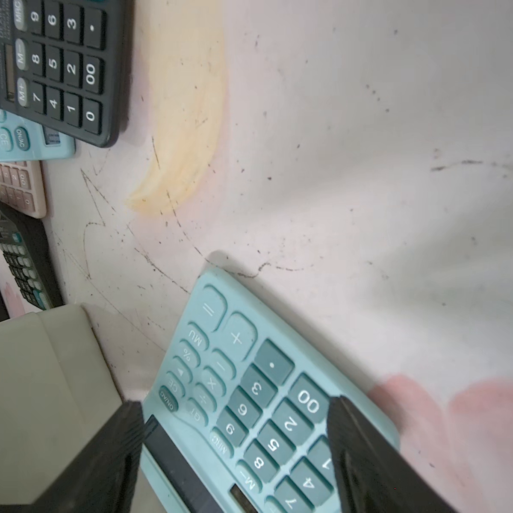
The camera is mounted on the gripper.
Query: distance camera the black calculator at pixel <38, 56>
Give it in inches.
Result: 7.2
Query: For alignment with the black calculator at pixel <38, 56>, is a rightward move of the end effector required? Answer yes or no.
Result: no
Query: What's the straight-line gap from fingertip to the light blue calculator at pixel <234, 405>? Give it in inches.
Result: 2.9
